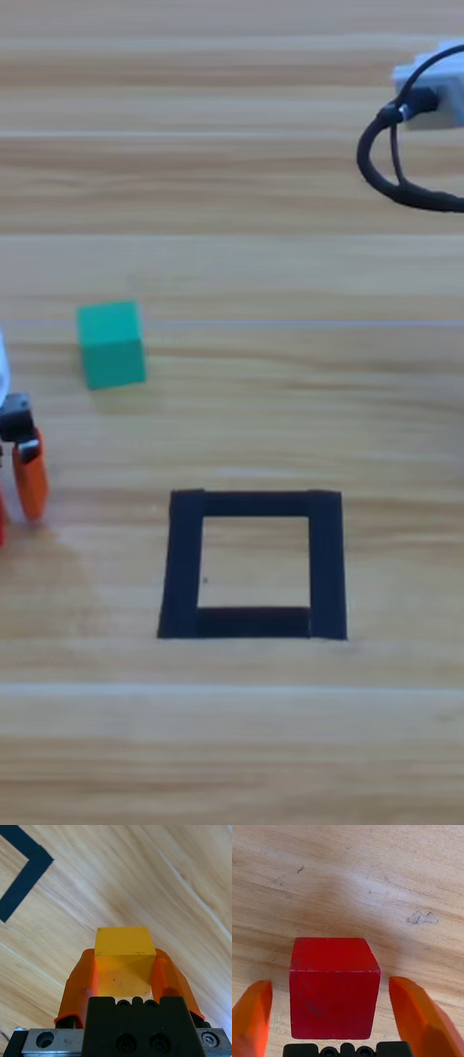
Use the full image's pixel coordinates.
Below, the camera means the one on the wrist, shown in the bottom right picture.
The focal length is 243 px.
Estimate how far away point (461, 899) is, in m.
0.128
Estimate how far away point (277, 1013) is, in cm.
16.5
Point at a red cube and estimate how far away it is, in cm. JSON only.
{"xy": [332, 1000], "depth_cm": 10.8}
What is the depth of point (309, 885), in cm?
12.4
